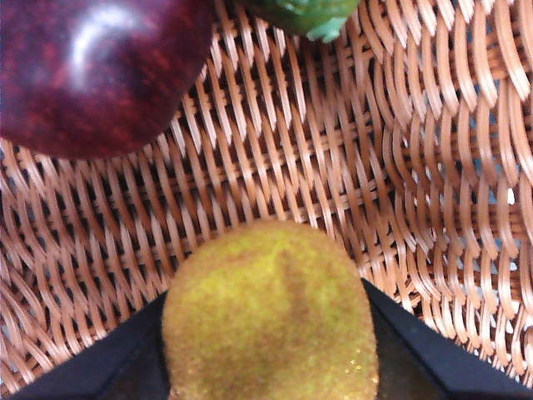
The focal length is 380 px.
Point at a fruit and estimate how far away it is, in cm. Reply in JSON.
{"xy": [267, 318], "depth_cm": 8.4}
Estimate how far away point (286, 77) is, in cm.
12.4
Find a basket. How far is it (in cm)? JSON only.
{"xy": [386, 137], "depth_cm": 12.4}
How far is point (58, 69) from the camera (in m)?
0.069
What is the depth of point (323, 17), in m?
0.086
